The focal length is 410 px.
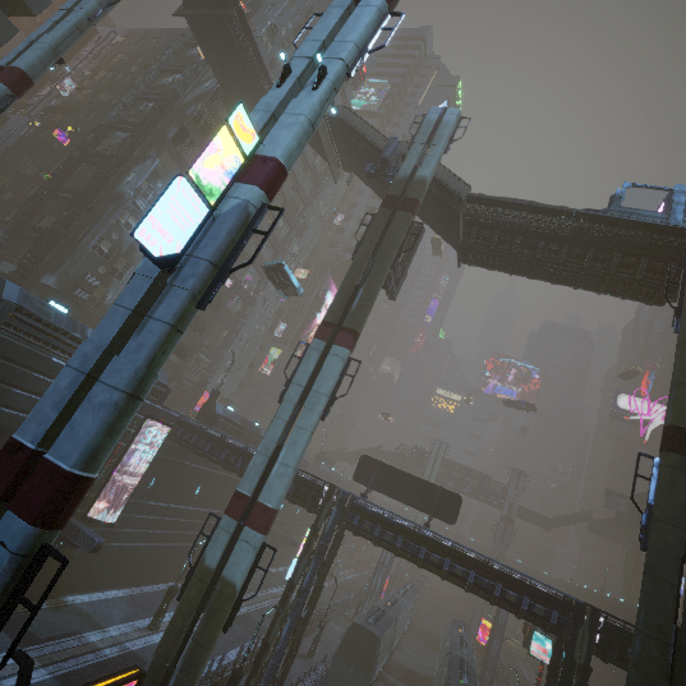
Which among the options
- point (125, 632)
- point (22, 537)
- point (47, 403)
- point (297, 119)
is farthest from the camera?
point (125, 632)

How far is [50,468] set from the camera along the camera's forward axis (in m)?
8.70

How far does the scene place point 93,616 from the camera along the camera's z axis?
2518 centimetres

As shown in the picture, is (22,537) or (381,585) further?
(381,585)

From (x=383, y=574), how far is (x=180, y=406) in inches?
1209

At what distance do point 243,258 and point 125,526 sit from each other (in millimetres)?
28125

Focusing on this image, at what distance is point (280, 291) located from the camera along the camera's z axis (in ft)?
101

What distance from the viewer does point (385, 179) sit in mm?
26245

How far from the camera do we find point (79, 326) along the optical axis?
22233mm

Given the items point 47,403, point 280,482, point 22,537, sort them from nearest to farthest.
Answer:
point 22,537 → point 47,403 → point 280,482

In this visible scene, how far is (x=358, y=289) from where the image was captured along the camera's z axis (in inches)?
854

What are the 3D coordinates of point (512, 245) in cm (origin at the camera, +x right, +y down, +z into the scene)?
(1010, -582, 2365)

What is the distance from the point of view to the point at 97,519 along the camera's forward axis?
2495cm

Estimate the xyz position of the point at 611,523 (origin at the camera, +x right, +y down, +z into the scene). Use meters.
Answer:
(40.67, 27.08, 61.34)

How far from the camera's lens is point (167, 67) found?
3828 centimetres

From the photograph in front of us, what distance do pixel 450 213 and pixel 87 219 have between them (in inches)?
1092

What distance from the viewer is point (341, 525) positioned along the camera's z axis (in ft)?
83.1

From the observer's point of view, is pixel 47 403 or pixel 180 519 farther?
pixel 180 519

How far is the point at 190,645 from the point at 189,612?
1100 mm

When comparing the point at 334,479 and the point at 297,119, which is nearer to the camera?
the point at 297,119

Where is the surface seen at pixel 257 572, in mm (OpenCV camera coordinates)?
(-9624, 25958, 47910)

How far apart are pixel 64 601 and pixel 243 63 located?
3944 cm

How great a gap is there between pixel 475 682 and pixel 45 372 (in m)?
48.7
